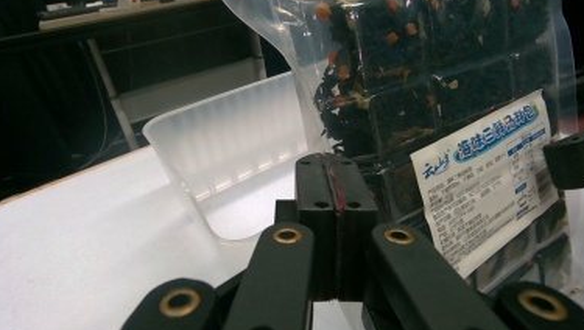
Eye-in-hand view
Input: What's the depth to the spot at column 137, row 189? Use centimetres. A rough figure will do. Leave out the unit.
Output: 36
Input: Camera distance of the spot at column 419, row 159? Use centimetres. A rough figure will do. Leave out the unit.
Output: 14
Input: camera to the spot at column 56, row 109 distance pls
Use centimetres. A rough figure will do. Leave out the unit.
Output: 170
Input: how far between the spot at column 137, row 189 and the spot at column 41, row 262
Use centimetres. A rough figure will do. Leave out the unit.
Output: 11
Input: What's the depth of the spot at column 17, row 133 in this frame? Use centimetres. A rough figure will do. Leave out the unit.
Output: 142
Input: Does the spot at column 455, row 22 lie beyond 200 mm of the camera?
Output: No.
